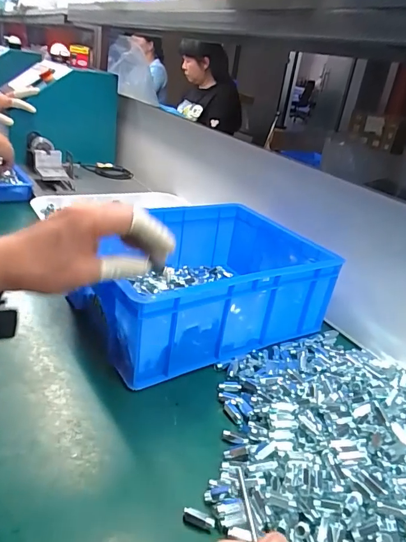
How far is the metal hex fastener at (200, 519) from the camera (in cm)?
36.3
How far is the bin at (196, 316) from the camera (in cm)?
64.3
